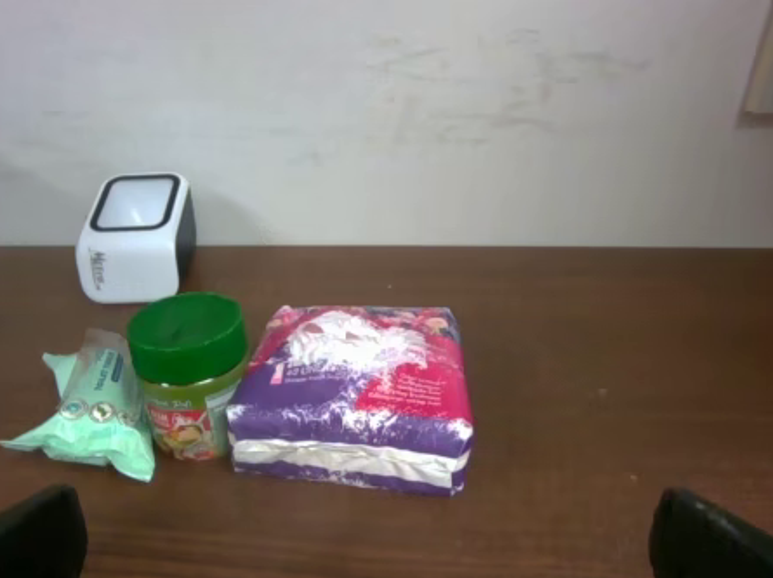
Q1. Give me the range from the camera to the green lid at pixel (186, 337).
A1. 30.9 centimeters.

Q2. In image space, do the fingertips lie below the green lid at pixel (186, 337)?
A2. Yes.

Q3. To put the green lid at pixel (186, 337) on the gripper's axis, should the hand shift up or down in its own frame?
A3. Down.

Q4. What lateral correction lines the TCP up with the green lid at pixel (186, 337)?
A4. Left by 9.7 centimeters.

